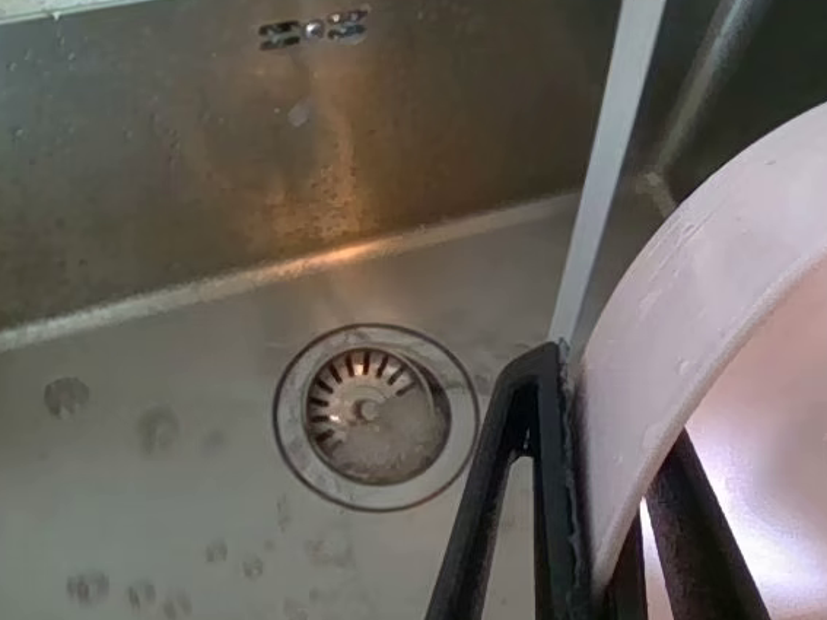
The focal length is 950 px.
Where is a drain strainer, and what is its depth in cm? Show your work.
Position in the image: (372, 407)
Edges: (375, 326), (375, 509)
Apparent size = 509 - 326 = 183 px
Physical size ≈ 10.9 cm
Distance = focal length * physical size / apparent size = 950 * 10.9 / 183 = 56.6 cm
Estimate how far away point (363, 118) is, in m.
0.474
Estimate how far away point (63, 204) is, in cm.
45.1
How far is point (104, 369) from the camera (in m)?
0.521
